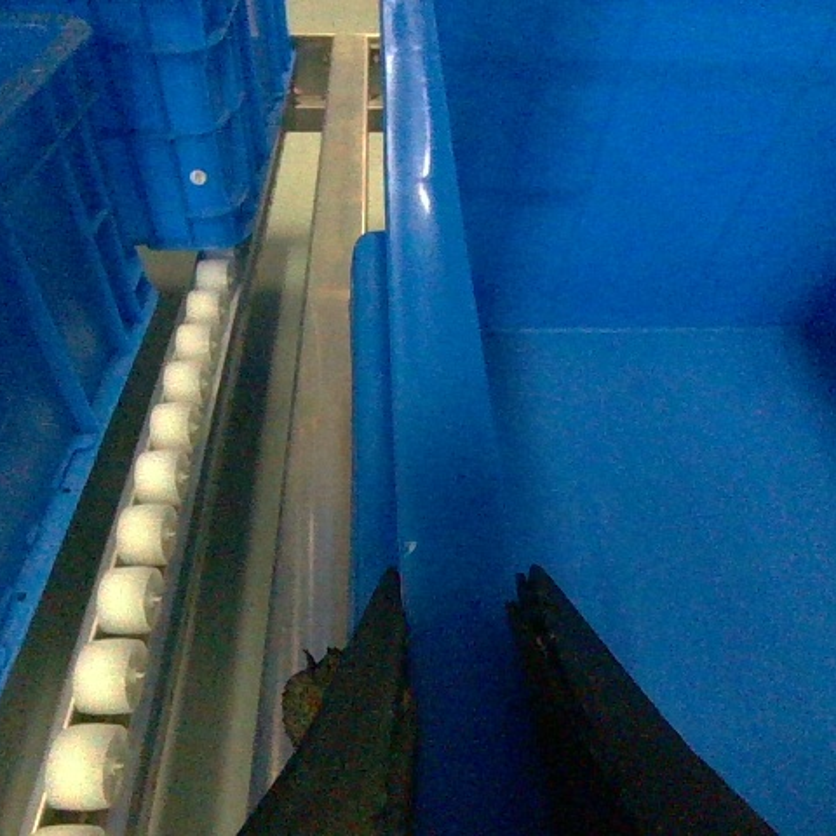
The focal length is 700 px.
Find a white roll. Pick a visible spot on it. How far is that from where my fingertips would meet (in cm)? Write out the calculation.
Where the fingertips would meet: pixel (467, 591), depth ≈ 10.0 cm
White roll: pixel (129, 596), depth ≈ 31.1 cm
Ahead = object depth − fingertip depth = 31.1 − 10.0 = 21.1 cm
Right of the fingertips ≈ -13.1 cm
Down from the fingertips ≈ 5.1 cm
Total distance = √(ahead² + right² + down²) = √(21.1² + (-13.1)² + 5.1²) = 25.4 cm
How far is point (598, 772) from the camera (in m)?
0.06
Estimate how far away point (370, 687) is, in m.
0.07
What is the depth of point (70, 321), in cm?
33.9
